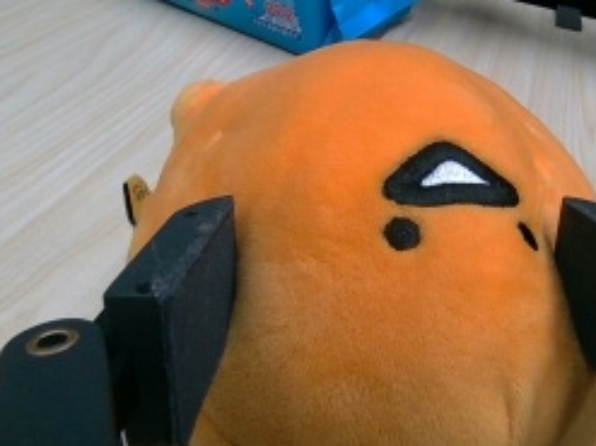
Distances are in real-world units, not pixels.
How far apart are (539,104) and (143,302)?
311mm

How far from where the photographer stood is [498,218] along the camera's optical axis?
87 millimetres

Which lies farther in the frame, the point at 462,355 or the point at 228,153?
the point at 228,153

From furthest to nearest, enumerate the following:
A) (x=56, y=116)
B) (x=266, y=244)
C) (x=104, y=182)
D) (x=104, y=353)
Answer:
(x=56, y=116)
(x=104, y=182)
(x=266, y=244)
(x=104, y=353)

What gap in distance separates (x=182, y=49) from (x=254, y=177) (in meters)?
0.269

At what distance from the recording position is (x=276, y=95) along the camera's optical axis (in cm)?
10.9

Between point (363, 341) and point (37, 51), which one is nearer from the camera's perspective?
point (363, 341)

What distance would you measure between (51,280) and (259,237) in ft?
0.455

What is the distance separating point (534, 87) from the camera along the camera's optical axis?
327mm

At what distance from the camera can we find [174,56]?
12.95 inches

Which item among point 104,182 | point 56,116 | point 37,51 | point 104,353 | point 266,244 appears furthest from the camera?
point 37,51

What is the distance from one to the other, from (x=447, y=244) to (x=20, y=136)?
244mm

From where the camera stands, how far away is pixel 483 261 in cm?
8.3

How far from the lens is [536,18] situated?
0.413 metres

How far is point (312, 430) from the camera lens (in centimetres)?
8.1

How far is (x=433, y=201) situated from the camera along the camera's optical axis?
86 mm

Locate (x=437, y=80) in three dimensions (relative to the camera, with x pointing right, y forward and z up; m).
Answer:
(0.028, 0.103, 0.029)

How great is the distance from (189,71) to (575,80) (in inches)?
10.08

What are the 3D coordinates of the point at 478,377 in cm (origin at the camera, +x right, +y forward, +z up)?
(2.7, 7.7, -2.3)

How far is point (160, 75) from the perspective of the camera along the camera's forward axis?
310mm

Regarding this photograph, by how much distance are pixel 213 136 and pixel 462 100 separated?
0.057 meters

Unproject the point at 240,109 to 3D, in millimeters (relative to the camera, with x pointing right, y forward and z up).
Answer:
(-13, 122, 26)

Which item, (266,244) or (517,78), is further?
(517,78)
